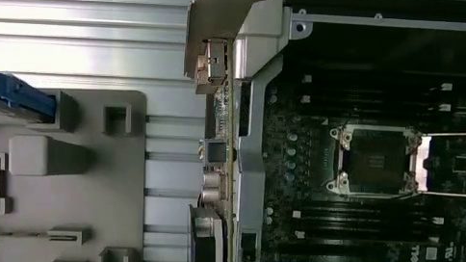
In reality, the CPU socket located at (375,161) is 8.3 cm wide.
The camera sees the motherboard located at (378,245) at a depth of 40.1 cm.
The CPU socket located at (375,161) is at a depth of 39.6 cm.
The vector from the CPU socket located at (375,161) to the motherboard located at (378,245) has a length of 8.9 cm.
